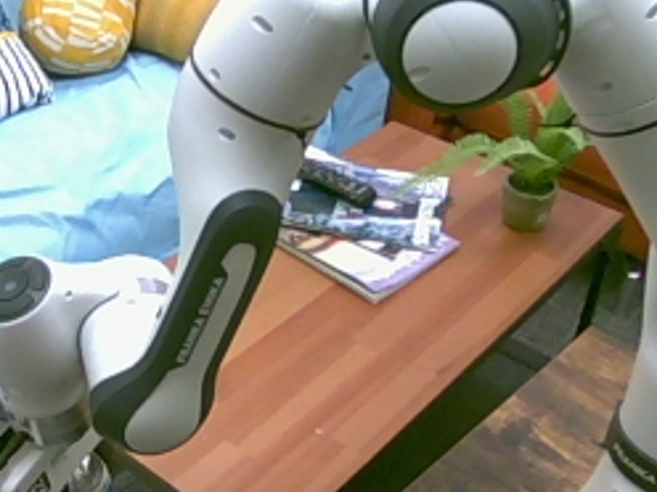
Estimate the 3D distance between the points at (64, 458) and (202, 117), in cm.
39.9
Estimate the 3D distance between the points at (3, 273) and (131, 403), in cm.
15.6
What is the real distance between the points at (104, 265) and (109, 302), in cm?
3.7
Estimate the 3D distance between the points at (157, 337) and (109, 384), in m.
0.06
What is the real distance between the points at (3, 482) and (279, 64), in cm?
46.0
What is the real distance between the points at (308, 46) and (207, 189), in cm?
12.6
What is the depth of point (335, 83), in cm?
76.9
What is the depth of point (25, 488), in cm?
95.9
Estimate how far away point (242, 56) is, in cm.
74.4
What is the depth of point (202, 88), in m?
0.77
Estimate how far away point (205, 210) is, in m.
0.78
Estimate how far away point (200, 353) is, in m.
0.82
